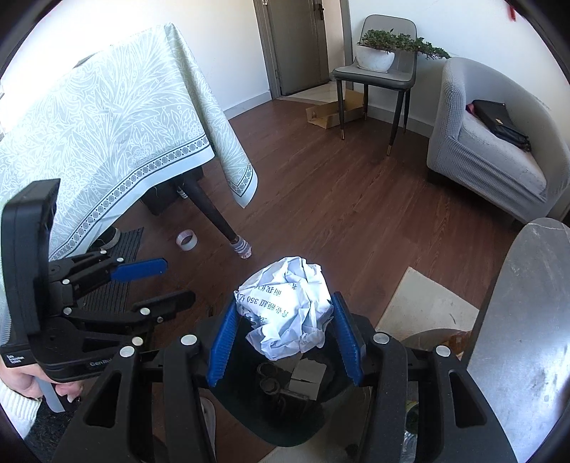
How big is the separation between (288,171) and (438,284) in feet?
2.722

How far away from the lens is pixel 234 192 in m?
0.474

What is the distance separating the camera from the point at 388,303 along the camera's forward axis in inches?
23.48

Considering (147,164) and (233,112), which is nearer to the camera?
(147,164)

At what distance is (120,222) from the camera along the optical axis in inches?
40.60

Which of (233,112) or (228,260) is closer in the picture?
(228,260)

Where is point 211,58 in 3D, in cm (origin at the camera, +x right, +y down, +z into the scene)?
(-57.9, -144.3, 121.4)

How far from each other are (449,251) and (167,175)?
2.990ft

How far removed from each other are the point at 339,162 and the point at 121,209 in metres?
0.994

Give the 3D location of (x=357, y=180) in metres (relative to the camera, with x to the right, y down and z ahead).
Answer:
(0.338, -0.276, 0.945)

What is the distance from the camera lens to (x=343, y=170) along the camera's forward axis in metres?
1.006

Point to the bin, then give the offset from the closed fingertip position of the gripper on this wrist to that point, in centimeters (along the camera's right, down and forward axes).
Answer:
(249, 417), offset (-6.1, 26.7, 15.1)

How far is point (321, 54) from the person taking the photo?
5.864 ft

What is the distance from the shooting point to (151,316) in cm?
12.3

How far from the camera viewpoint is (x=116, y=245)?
0.920 metres

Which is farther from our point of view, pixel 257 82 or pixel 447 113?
pixel 257 82

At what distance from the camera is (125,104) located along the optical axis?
0.224m

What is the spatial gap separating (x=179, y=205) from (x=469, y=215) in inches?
55.87
